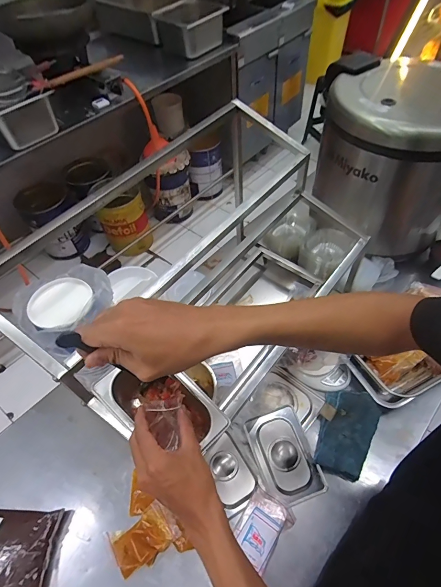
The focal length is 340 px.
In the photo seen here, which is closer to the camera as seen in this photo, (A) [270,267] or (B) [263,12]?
(A) [270,267]

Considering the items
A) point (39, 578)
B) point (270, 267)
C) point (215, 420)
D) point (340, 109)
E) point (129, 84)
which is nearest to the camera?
point (215, 420)

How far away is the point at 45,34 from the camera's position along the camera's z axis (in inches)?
71.25

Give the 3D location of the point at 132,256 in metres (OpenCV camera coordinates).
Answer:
(-0.540, -0.202, 2.268)

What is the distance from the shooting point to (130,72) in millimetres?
2333

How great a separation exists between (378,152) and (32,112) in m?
1.317

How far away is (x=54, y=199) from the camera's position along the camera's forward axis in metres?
2.490

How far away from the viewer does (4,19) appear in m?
1.791

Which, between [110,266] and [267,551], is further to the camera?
[110,266]

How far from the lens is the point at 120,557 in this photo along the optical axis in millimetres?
535

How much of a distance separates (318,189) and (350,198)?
3.72 inches

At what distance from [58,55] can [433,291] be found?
6.524 ft

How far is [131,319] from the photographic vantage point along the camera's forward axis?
307 millimetres

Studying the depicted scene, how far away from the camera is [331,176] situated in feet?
2.784

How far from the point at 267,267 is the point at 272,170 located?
2023 millimetres

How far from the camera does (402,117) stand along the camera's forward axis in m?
0.703

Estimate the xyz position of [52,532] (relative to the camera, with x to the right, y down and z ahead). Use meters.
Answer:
(-0.302, 0.435, 0.579)

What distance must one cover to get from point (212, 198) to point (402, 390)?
2.122 m

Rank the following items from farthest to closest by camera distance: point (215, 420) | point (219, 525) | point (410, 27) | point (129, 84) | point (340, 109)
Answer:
point (129, 84)
point (410, 27)
point (340, 109)
point (215, 420)
point (219, 525)

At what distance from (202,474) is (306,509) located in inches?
12.77

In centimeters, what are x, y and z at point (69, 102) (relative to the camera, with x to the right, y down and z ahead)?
(-62.6, -77.6, 164.0)

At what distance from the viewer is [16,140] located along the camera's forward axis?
146.2 centimetres

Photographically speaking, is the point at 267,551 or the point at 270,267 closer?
the point at 267,551
